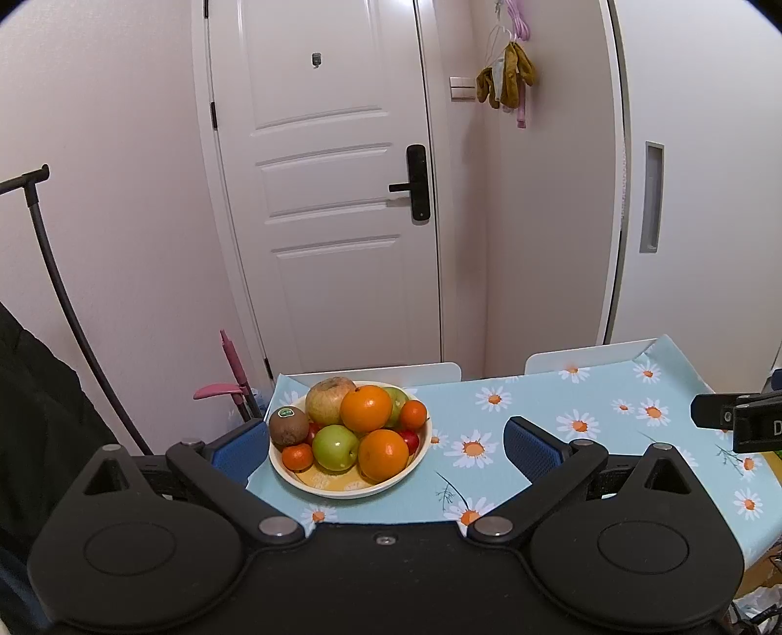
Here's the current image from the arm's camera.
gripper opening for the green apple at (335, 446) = 5.2 cm.
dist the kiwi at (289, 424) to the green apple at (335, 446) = 6.2 cm.
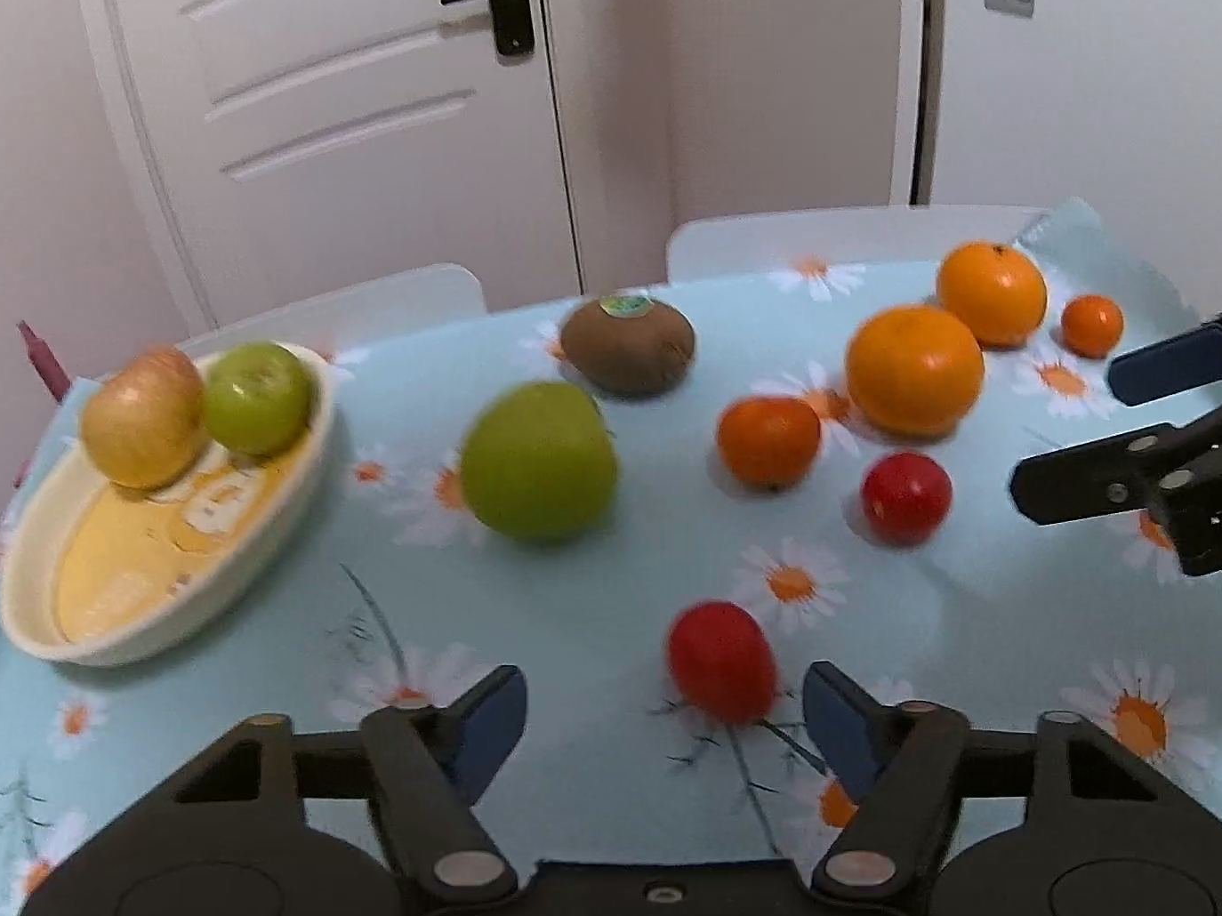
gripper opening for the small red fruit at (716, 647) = 2.7 cm.
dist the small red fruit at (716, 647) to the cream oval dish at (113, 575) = 27.5 cm.
